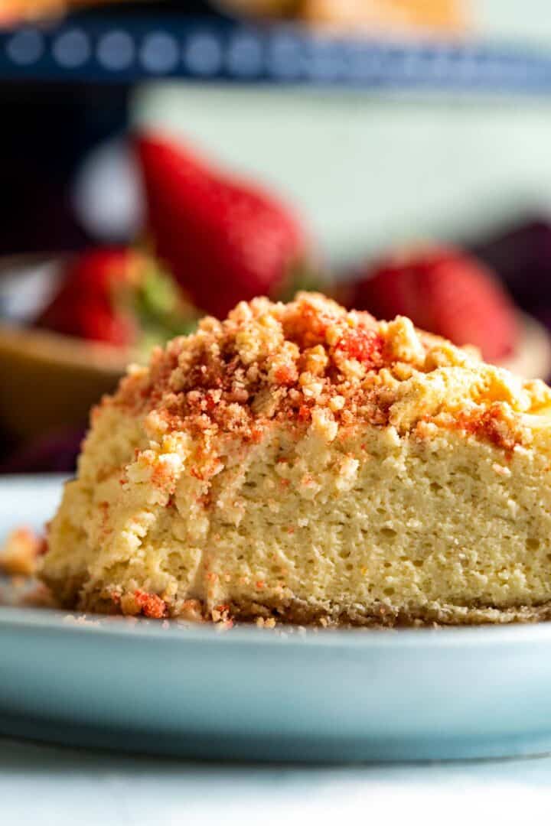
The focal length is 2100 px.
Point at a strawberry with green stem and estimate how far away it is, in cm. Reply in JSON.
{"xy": [219, 230], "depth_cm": 42.8}
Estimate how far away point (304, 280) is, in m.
0.411
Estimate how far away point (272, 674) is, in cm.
24.5
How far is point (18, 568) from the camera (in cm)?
29.6
